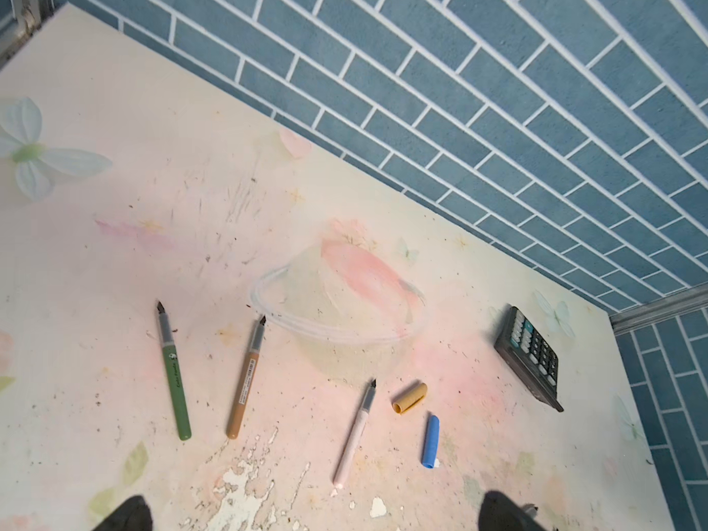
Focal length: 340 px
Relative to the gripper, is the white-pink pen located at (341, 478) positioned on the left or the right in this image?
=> right
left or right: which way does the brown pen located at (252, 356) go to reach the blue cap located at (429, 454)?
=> right
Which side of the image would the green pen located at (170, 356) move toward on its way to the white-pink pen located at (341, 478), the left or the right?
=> right
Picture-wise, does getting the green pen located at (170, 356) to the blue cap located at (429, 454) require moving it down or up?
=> down
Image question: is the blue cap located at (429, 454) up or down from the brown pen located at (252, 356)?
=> down
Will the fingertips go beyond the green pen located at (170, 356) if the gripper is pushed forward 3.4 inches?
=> no
